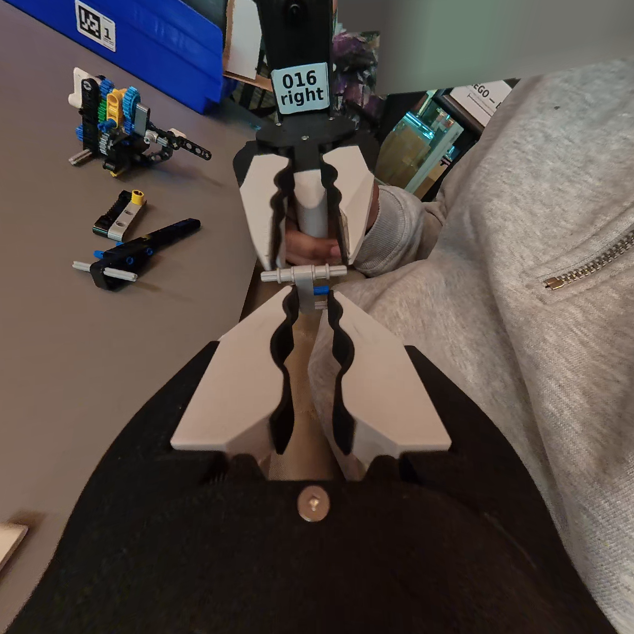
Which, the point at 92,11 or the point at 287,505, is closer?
the point at 287,505

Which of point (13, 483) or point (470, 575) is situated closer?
point (470, 575)

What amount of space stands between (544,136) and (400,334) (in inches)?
5.80

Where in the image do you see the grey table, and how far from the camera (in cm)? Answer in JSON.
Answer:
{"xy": [44, 343], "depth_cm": 13.0}

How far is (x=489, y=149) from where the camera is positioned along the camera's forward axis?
20.1 cm

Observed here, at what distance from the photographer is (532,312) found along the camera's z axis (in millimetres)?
133

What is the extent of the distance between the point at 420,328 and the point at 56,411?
0.654 feet

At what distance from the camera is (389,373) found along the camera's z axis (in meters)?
0.083

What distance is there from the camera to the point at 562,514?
11.4 centimetres

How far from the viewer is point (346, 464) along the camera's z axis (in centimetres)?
15.8

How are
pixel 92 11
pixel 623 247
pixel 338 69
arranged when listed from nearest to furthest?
pixel 623 247 < pixel 92 11 < pixel 338 69

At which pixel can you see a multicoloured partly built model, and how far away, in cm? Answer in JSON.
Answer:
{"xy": [111, 124], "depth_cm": 20.8}

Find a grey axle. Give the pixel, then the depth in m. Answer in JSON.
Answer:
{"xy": [304, 272], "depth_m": 0.128}

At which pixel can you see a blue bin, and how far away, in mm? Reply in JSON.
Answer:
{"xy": [150, 35], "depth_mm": 341}

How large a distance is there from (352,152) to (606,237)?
0.453 ft

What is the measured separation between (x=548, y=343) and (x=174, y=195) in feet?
0.967

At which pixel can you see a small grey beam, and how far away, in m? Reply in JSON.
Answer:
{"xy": [307, 301], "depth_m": 0.139}

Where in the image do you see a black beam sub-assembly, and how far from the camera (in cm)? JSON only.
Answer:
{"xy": [133, 247], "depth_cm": 17.2}

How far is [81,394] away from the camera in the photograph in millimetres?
125

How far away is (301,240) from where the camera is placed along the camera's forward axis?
21.5 cm

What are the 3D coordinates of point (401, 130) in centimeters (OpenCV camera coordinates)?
(128.3, -281.6, 413.4)

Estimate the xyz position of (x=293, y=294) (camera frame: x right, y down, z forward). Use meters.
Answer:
(-0.010, -0.010, 0.124)

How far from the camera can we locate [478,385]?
0.153 m
